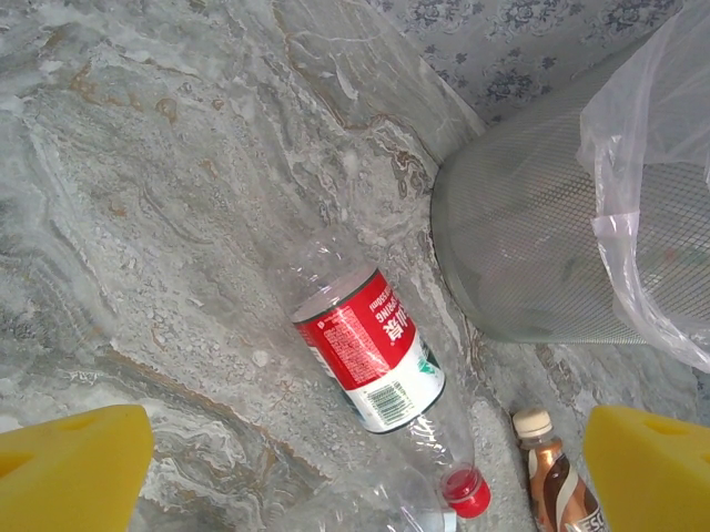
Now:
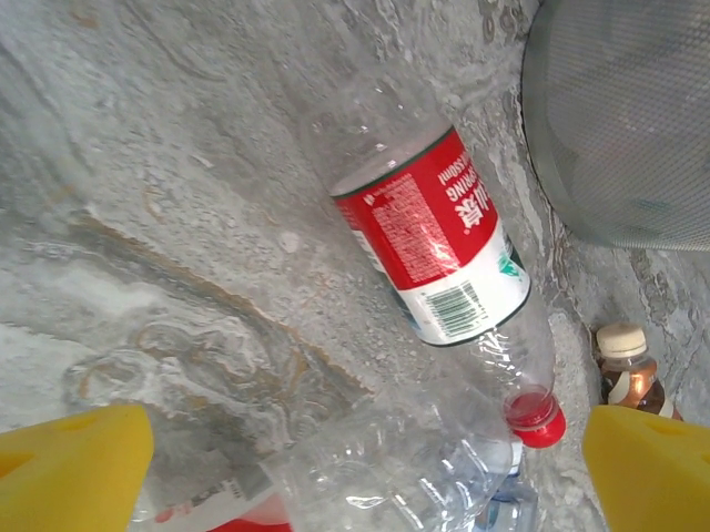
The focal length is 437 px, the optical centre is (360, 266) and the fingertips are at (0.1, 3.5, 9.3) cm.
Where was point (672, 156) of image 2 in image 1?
[540, 277]
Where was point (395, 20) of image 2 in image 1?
[333, 189]
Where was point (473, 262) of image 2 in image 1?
[399, 365]
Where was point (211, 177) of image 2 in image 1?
[201, 313]
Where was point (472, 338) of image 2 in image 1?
[404, 424]
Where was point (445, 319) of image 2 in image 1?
[383, 411]
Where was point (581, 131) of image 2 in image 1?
[477, 257]
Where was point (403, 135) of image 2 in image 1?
[342, 279]
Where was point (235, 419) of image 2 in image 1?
[218, 509]
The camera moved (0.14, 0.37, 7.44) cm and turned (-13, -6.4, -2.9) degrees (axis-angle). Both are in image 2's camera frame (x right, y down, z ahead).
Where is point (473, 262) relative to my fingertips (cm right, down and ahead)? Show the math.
In image 1: (399, 365)
Lens distortion: small
With the camera's turn undone = (399, 365) rotated by (13, 6.4, 2.9) degrees = (445, 268)
Shift in x = 445 - 473 = -28 px
Pixels from centre = 445 - 360 = 85 px
Depth = (focal length · move right - pixels from centre · move ahead) / shift = (437 · 0.14 - 85 · 7.44) / (-28) = (61.18 - 632.4) / (-28) = -571.22 / (-28) = 20.4 cm
Right of the camera = (x - centre x) · depth / focal length = (473 - 360) · 20.4 / 437 = 5.3 cm
Down from the camera = (y - centre y) · depth / focal length = (262 - 266) · 20.4 / 437 = -0.2 cm
From the fingertips = (right, down, depth) - fingertips = (5.3, -0.2, 20.4) - (0.1, 3.5, 9.3) = (5.2, -3.7, 11.1) cm
Between the fingers? no
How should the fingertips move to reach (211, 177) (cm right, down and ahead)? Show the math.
In image 1: (201, 313)
Lens distortion: small
With the camera's turn undone = (201, 313) rotated by (13, 6.4, 2.9) degrees = (254, 207)
Shift in x = 254 - 211 = 43 px
Pixels from centre = 254 - 360 = -106 px
Depth = (focal length · move right - pixels from centre · move ahead) / shift = (437 · 0.14 - (-106) · 7.44) / 43 = (61.18 - (-788.64)) / 43 = 849.82 / 43 = 19.8 cm
Right of the camera = (x - centre x) · depth / focal length = (211 - 360) · 19.8 / 437 = -6.8 cm
Down from the camera = (y - centre y) · depth / focal length = (177 - 266) · 19.8 / 437 = -4.0 cm
From the fingertips = (right, down, depth) - fingertips = (-6.8, -4.0, 19.8) - (0.1, 3.5, 9.3) = (-6.9, -7.5, 10.5) cm
Between the fingers? no
